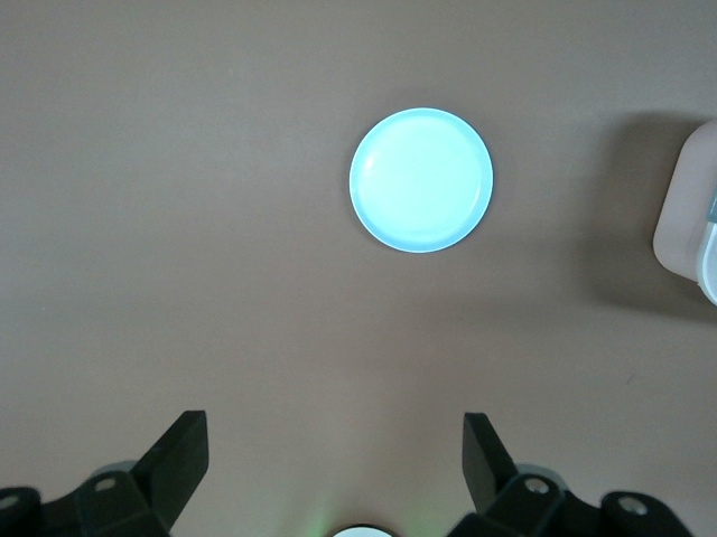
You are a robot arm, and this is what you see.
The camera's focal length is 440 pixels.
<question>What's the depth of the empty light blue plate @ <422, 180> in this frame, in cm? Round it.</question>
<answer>Somewhere near 58 centimetres.</answer>
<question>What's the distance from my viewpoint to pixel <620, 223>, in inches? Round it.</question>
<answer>Roughly 23 inches from the viewpoint.</answer>
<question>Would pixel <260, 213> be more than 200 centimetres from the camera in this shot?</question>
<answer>No.</answer>
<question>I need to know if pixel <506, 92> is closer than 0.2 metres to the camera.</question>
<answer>No.</answer>
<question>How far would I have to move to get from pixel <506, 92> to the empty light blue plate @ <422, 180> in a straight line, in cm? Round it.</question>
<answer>The distance is about 15 centimetres.</answer>
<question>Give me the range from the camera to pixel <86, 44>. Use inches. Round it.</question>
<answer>23 inches, roughly.</answer>
